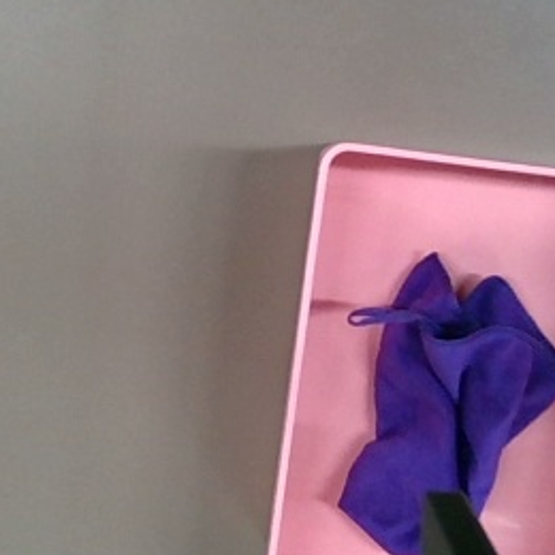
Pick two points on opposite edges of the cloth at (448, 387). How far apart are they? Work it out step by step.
True span ≈ 15.0 cm
Edge pixels: (357, 457), (533, 323)
Apparent span = √((533 - 357)² + (457 - 323)²) = 221 px
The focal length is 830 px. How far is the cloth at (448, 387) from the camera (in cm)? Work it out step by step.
Depth = focal length × true span / apparent span = 830 × 15.0 / 221 = 56.3 cm
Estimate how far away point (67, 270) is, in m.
0.555
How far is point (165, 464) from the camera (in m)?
0.581
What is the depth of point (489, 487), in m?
0.534
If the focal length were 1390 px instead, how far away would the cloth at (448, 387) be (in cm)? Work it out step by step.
Depth = focal length × true span / apparent span = 1390 × 15.0 / 221 = 94.3 cm
